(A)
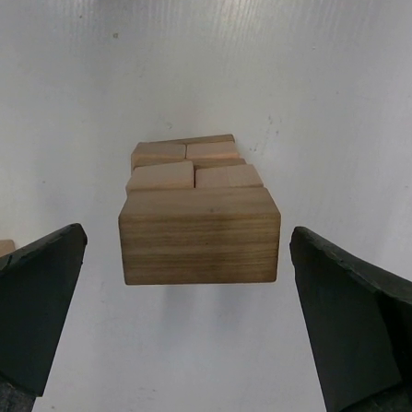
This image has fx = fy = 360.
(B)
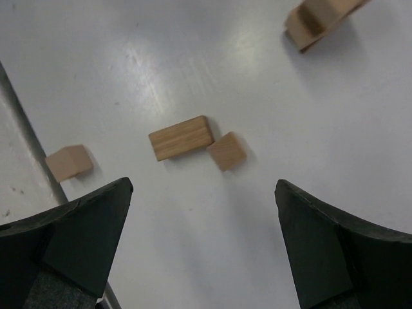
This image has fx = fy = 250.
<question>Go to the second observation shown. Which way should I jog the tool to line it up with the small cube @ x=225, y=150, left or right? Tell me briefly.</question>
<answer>From what I can see, right.</answer>
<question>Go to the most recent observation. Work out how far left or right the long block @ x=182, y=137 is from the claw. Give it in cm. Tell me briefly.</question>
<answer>For the long block @ x=182, y=137: 2.6 centimetres to the left.</answer>
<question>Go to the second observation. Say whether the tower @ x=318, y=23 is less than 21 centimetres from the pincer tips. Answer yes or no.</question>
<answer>yes</answer>
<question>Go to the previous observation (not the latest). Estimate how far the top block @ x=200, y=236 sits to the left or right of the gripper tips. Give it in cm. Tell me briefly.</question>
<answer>0.6 centimetres to the right, approximately.</answer>
